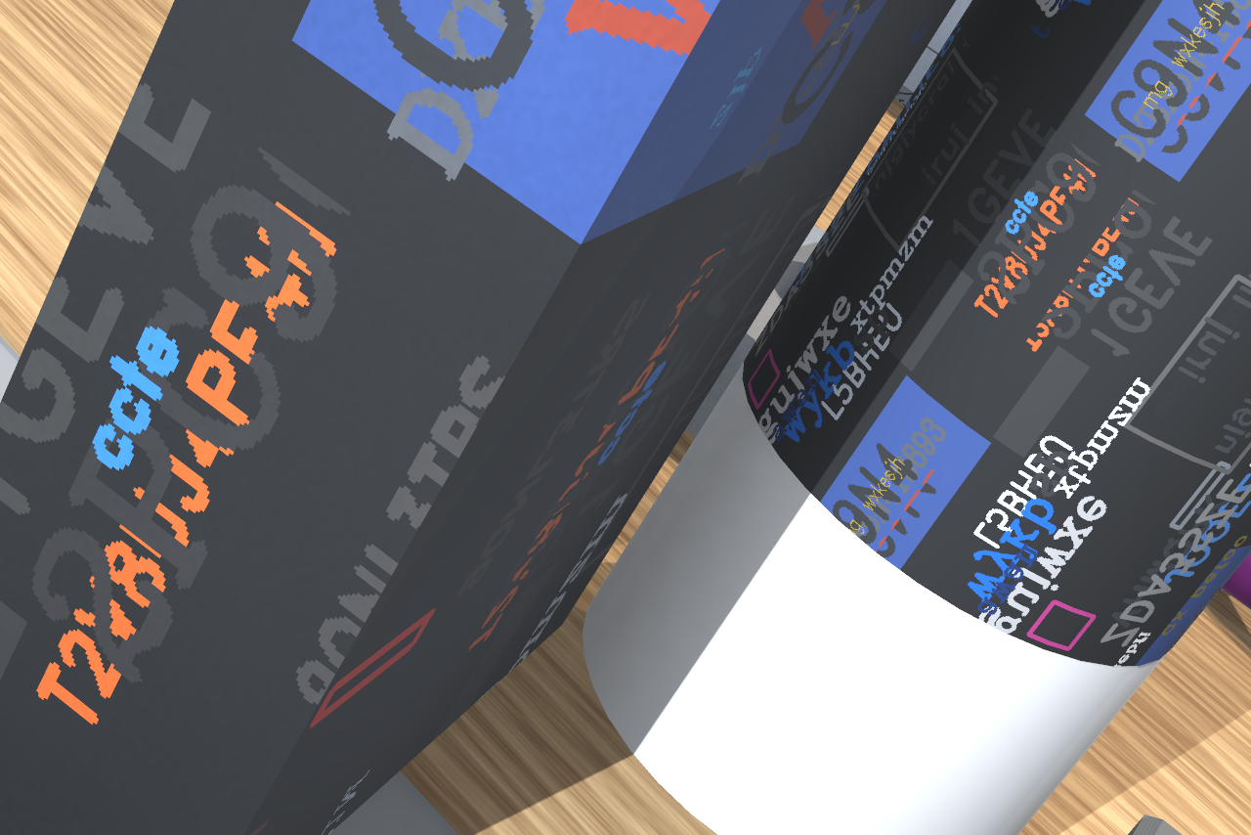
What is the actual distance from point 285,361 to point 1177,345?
0.299 feet

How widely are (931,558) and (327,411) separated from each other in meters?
0.08

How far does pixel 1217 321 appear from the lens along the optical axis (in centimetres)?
18.4

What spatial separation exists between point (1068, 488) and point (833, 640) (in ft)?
0.10

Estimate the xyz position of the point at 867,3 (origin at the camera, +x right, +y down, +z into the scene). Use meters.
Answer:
(0.020, -0.034, 0.160)

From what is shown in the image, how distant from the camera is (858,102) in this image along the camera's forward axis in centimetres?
18.6

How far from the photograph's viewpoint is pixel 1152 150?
0.593ft

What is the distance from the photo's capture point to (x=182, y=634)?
14.9 cm

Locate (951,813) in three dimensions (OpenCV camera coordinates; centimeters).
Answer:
(3.7, 4.4, 21.5)

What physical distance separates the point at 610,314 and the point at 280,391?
0.03 metres

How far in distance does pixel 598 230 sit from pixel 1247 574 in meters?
0.25

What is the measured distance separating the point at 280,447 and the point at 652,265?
0.03 metres

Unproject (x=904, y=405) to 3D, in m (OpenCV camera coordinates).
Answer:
(0.029, -0.001, 0.198)

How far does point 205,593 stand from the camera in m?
0.15

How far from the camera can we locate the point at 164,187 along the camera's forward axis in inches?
5.45

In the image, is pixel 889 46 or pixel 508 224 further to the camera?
pixel 889 46

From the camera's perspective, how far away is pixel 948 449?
0.643ft

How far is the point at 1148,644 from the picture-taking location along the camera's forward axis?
20.9 centimetres

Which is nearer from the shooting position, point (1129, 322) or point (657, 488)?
point (1129, 322)

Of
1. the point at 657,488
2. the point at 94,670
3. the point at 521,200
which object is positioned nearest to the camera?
the point at 521,200

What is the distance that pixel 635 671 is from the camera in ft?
0.73

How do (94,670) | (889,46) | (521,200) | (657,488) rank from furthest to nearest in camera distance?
(657,488), (889,46), (94,670), (521,200)

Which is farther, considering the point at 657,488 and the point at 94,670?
the point at 657,488
